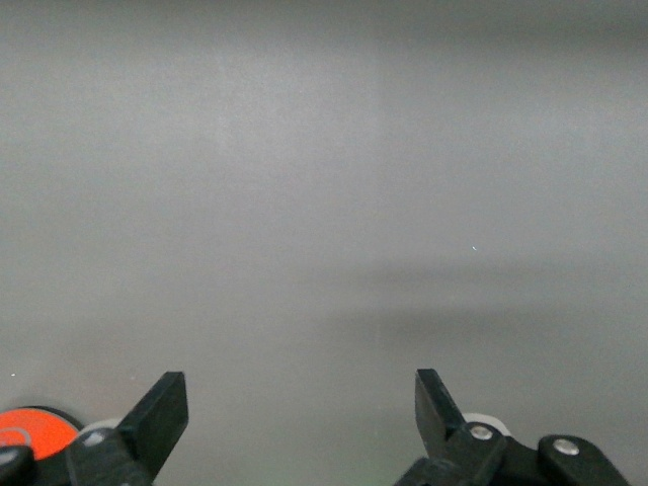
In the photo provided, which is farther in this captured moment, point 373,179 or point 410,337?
point 410,337

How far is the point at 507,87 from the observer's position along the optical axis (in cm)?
51.4

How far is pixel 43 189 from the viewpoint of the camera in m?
0.545

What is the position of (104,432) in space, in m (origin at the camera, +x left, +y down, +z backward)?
(0.069, 0.058, -0.121)

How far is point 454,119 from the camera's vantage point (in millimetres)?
523

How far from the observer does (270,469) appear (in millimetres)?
622

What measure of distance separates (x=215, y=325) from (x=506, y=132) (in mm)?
492

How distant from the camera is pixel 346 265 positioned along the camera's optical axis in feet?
1.839

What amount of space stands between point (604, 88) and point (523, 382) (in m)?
0.427

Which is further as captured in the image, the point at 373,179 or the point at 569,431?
the point at 569,431

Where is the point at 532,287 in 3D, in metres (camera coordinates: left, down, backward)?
(-0.296, 0.057, -0.564)

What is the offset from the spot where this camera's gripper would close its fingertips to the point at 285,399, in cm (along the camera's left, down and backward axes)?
(5.4, 17.1, -43.5)

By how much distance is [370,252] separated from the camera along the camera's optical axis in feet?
1.827

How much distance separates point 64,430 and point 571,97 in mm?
873

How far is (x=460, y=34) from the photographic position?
1.649 ft

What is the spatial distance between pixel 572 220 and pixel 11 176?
0.786 meters

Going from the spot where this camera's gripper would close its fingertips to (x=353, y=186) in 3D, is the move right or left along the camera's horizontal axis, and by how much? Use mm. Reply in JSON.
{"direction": "right", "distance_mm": 47}

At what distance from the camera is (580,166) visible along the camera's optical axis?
1.746 feet

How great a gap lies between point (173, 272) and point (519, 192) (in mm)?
501

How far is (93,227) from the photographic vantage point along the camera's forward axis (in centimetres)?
55.3

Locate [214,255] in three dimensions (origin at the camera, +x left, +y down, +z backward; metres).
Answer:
(0.161, 0.012, -0.560)

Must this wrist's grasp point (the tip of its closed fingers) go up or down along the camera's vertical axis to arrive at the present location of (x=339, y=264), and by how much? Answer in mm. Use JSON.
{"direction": "up", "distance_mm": 37}

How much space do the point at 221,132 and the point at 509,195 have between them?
40.5 cm

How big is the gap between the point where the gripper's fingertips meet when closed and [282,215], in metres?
0.402

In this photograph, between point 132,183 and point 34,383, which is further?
point 34,383
